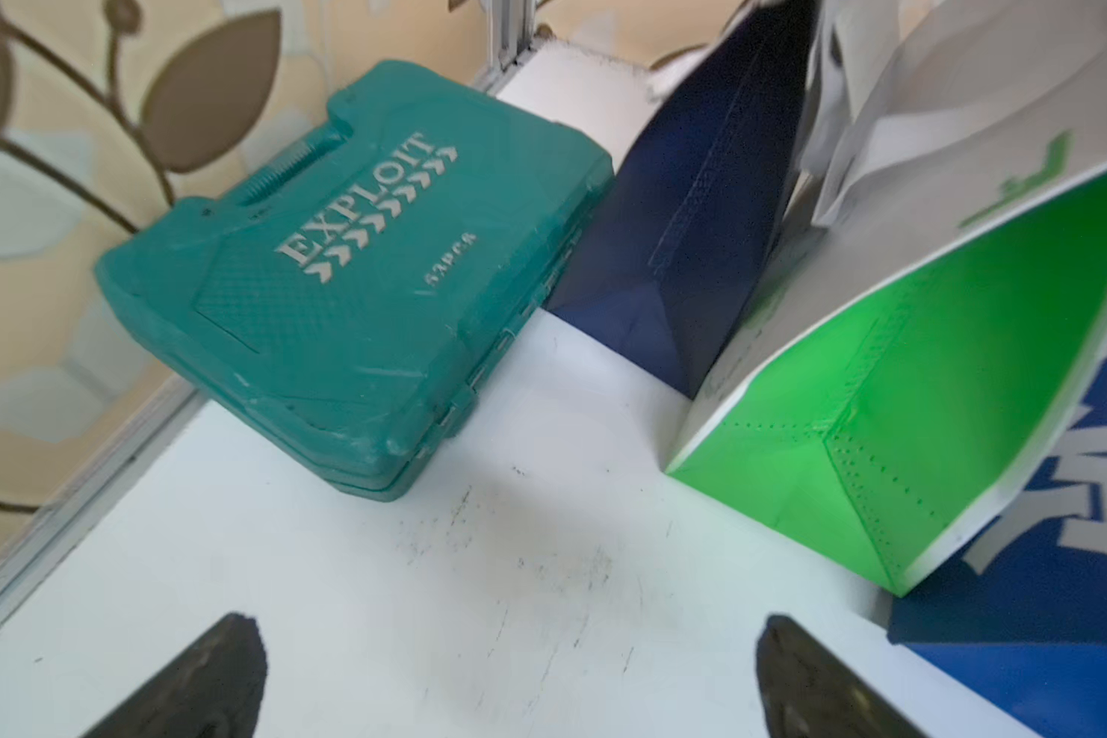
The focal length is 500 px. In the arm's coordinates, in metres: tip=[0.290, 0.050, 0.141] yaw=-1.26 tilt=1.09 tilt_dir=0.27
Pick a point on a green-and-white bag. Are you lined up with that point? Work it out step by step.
Green-and-white bag: pixel (901, 376)
Spot straight below the gripper: (488, 695)
Error right in the picture ≈ 0.151 m
Error up in the picture ≈ 0.089 m
Picture right, in the arm's axes = (cos(yaw), sin(yaw)) = (cos(-1.26), sin(-1.26)) = (0.306, -0.952)
Picture up, in the arm's axes = (-sin(yaw), cos(yaw)) = (0.952, 0.306)
Move = error right * picture right + error up * picture up = 0.151 * (0.306, -0.952) + 0.089 * (0.952, 0.306) = (0.131, -0.117) m
New position = tip + move = (0.290, 0.050) + (0.131, -0.117) = (0.421, -0.067) m
Length of the move = sqrt(0.131^2 + (-0.117)^2) = 0.176 m
Lined up (within 0.02 m)? 0.176 >= 0.02, so no
